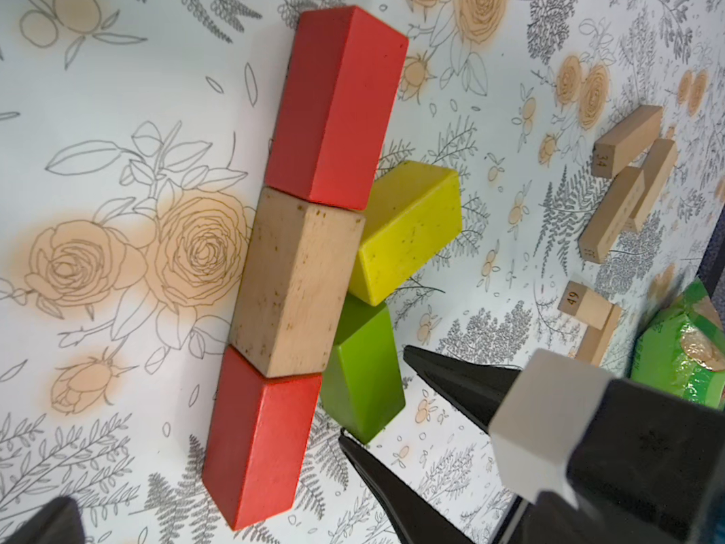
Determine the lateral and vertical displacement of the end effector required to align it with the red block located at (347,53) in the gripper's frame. Right by 1.6 cm; up by 7.6 cm
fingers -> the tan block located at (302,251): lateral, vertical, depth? Right by 0.2 cm; up by 2.0 cm; forward by 7.5 cm
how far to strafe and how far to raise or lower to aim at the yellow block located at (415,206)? Right by 4.7 cm; up by 2.2 cm
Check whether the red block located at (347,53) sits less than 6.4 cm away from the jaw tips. No
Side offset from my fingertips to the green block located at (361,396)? Right by 2.7 cm
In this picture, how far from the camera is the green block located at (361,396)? 19.6 cm
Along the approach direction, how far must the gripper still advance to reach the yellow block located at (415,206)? 10.9 cm
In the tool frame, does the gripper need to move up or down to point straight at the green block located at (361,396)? Down
